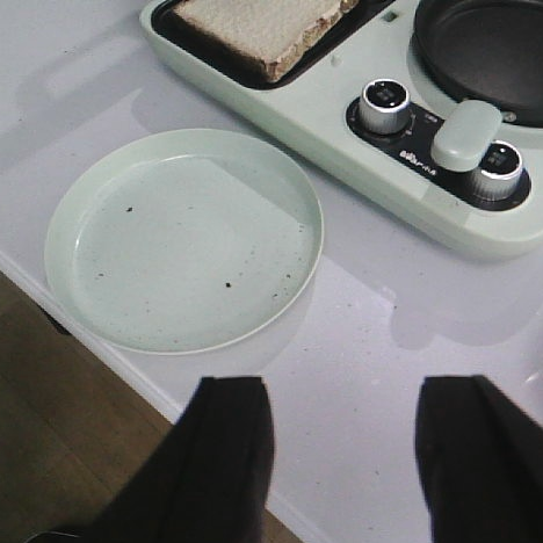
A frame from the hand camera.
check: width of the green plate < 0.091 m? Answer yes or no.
No
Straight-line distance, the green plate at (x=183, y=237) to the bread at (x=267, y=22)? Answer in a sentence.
It's about 0.167 m.
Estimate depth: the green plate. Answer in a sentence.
Its depth is about 0.404 m.
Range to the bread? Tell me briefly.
About 0.416 m from the camera.
